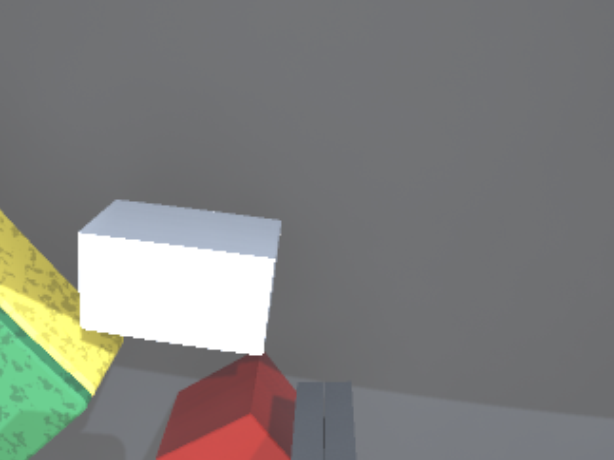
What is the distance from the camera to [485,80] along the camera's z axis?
0.457ft

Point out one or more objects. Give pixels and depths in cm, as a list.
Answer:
- block (232,440): 13.8 cm

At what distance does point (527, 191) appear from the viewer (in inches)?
5.86

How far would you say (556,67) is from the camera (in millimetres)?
137

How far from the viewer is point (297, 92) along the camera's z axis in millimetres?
142
